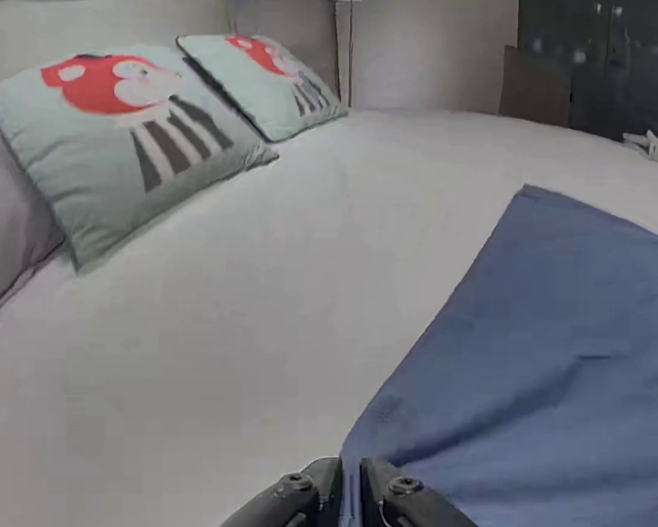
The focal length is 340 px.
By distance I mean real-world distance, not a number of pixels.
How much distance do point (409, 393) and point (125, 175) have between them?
0.43 metres

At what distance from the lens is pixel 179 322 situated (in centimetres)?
26.2

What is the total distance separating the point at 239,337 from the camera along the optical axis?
241 millimetres

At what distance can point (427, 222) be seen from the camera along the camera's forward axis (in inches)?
14.33

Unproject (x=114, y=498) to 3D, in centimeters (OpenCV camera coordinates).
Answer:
(-12.6, 12.5, 13.9)

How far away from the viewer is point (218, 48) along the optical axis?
30.18 inches

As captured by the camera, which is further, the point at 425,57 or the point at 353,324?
the point at 425,57

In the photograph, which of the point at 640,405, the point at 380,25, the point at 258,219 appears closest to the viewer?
the point at 640,405

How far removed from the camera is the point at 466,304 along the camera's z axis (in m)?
0.24

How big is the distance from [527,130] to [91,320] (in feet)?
3.66

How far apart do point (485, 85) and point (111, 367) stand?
9.199ft

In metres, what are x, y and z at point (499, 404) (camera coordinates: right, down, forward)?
(0.091, 0.073, 0.159)

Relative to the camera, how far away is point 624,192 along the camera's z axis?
18.05 inches

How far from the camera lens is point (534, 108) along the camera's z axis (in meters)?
1.52

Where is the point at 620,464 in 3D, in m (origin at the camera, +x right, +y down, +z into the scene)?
(0.148, 0.096, 0.110)

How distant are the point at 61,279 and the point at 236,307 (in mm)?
276

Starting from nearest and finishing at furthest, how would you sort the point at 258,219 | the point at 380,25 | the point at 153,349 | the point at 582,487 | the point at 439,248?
the point at 582,487
the point at 153,349
the point at 439,248
the point at 258,219
the point at 380,25

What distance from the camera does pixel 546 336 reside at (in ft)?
0.65

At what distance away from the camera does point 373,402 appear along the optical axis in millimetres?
176

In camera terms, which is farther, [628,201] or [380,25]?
[380,25]

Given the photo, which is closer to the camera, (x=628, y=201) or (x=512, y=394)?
(x=512, y=394)

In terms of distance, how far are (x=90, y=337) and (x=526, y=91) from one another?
2.02m

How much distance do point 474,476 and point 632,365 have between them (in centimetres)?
14.4
